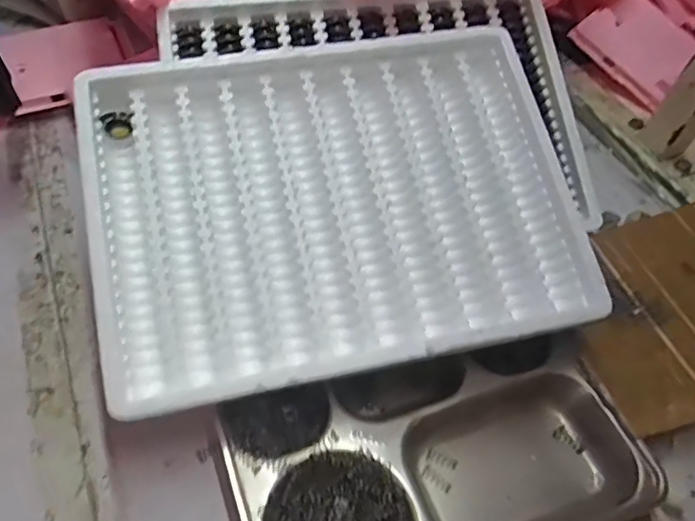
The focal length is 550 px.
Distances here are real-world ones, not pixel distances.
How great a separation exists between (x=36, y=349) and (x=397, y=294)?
0.954ft

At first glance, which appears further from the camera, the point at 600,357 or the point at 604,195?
the point at 604,195

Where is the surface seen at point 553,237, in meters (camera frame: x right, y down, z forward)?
(0.155, -0.018, 0.430)

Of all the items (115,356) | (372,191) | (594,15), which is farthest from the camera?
(594,15)

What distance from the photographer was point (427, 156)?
1.447 ft

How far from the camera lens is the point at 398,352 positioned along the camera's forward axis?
37.0cm

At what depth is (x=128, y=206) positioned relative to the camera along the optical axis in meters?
0.395

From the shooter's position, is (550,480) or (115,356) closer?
(115,356)

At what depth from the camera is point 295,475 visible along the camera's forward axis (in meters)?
0.367

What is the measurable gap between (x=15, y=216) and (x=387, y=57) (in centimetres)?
37.5

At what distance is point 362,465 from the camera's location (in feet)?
1.235

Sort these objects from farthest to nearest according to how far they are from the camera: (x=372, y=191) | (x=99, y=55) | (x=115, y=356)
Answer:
(x=99, y=55) → (x=372, y=191) → (x=115, y=356)

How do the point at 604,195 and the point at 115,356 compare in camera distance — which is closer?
the point at 115,356

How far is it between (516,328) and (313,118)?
0.705 feet

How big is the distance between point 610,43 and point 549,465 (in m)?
0.569

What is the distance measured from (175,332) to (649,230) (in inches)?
16.39

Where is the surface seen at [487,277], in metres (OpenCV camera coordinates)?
(0.101, 0.013, 0.410)

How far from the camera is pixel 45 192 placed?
1.722 feet

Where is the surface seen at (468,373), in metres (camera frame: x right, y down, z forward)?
(0.092, 0.087, 0.430)

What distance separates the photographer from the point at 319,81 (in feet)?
1.434

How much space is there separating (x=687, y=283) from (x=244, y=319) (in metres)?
0.371

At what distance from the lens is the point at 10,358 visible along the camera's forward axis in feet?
1.379

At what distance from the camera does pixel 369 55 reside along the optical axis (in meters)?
0.451
